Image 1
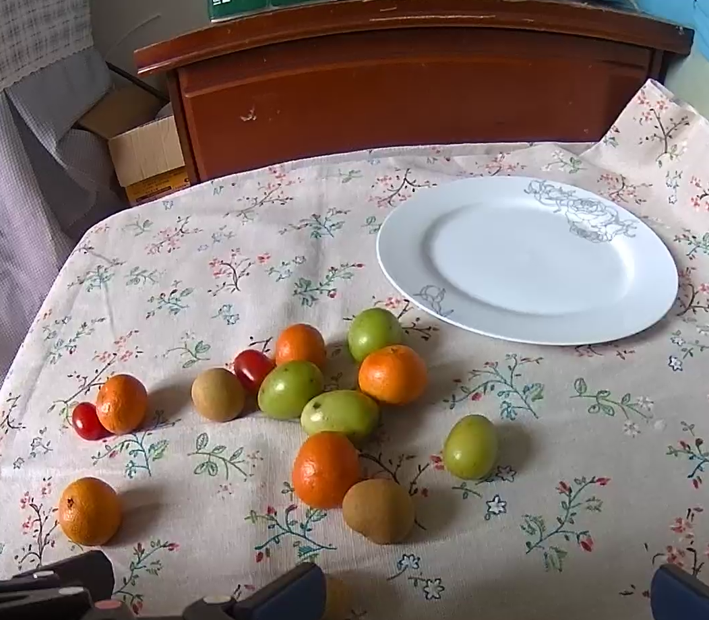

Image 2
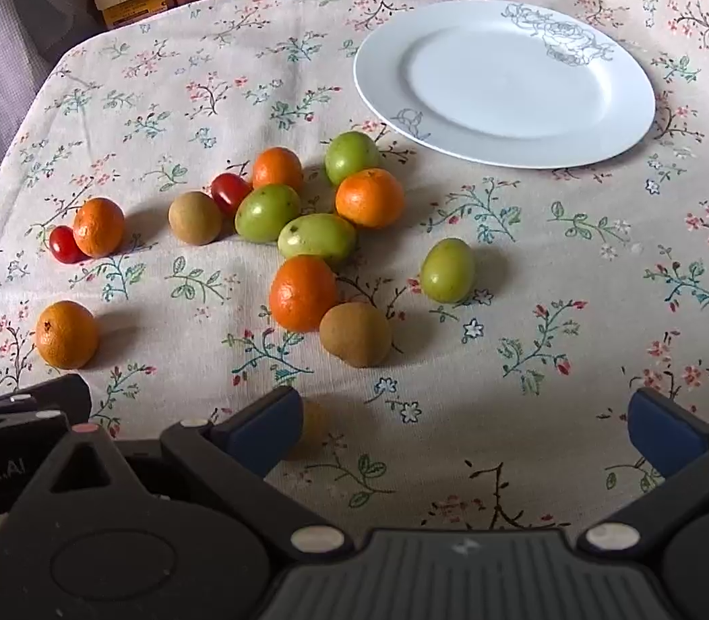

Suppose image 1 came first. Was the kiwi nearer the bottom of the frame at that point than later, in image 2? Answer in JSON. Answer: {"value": "yes"}
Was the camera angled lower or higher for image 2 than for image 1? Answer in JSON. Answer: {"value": "lower"}
